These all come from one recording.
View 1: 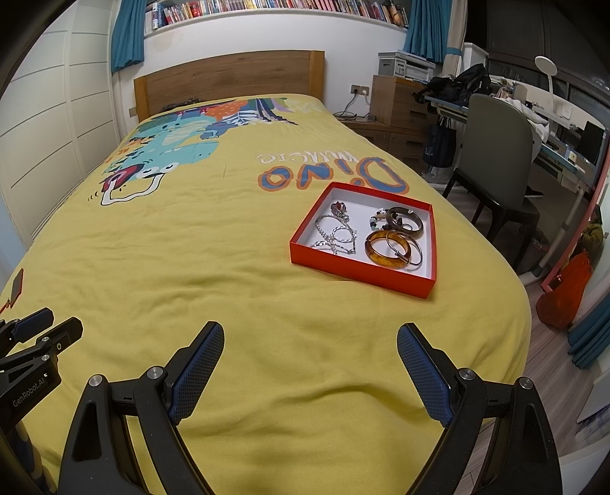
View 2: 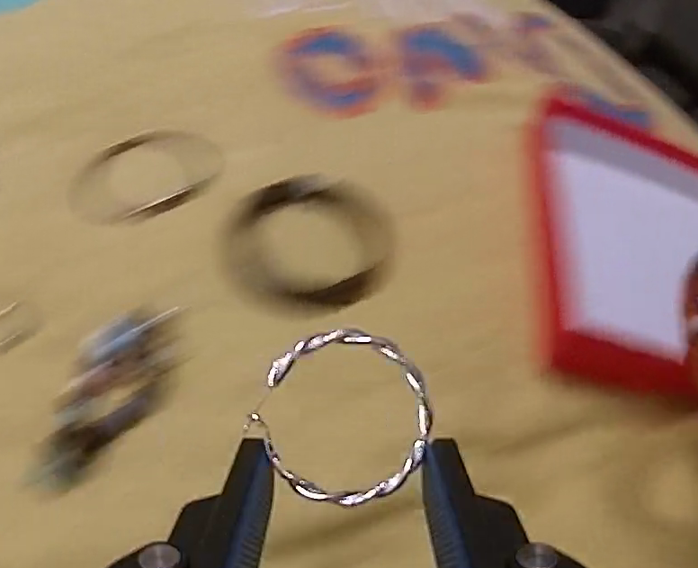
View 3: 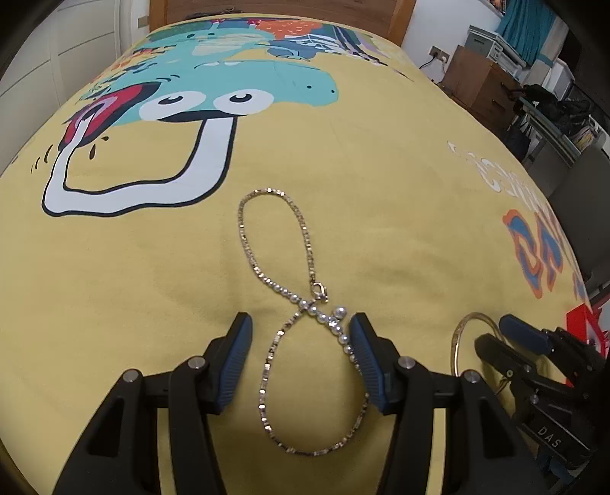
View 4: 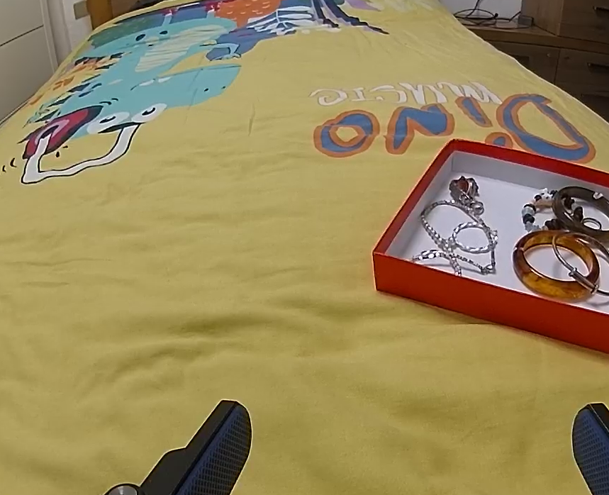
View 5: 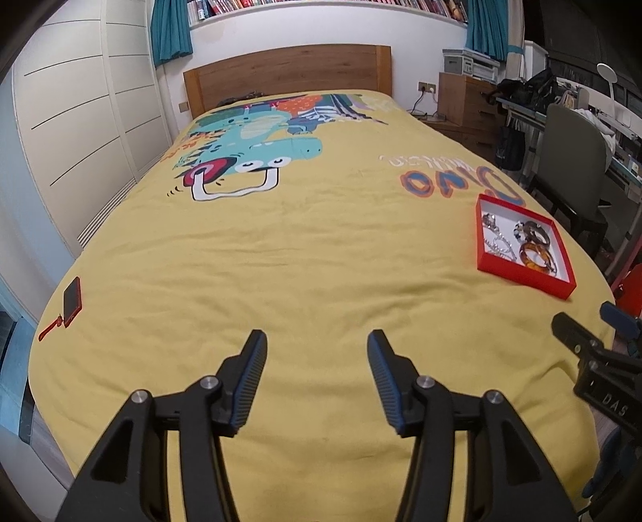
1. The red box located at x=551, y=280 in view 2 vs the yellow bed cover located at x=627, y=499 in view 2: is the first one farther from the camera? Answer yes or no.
Yes
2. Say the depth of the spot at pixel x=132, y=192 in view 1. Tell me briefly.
Roughly 502 mm.
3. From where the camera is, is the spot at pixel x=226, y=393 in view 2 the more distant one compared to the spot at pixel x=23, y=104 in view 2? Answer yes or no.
No
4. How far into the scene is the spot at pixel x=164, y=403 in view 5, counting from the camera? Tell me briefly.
Close to 67 mm.
